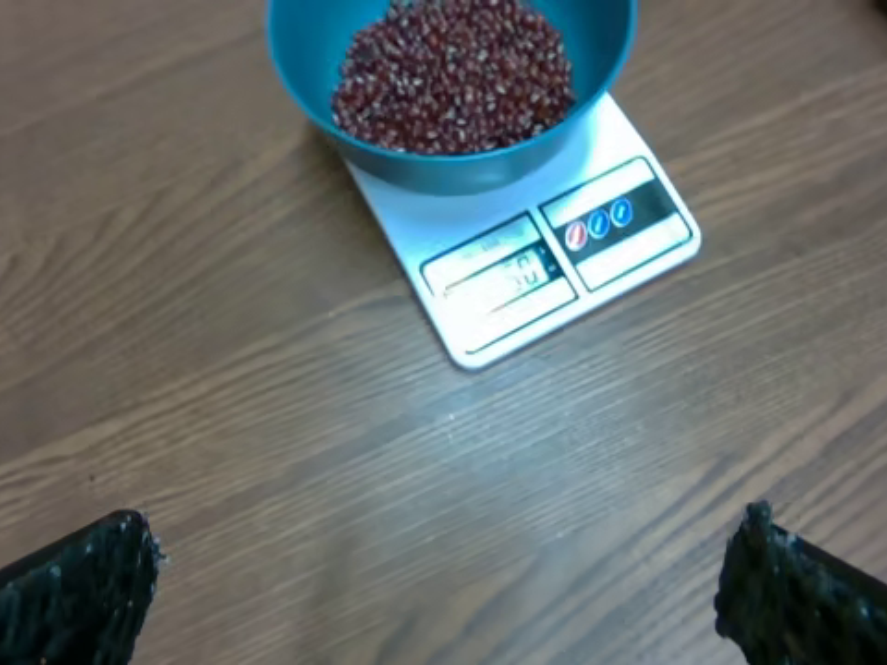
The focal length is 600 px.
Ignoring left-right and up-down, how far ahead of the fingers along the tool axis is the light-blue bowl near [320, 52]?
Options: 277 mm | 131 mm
277 mm
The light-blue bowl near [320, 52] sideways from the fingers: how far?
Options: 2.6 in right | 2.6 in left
2.6 in left
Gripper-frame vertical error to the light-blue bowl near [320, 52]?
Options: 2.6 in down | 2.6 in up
2.6 in up
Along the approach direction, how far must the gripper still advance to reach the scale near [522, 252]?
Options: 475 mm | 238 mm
238 mm
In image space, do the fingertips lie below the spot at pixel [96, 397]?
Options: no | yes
yes
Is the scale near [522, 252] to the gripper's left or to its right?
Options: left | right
right
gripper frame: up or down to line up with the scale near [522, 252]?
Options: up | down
down
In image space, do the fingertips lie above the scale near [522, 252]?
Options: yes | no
no
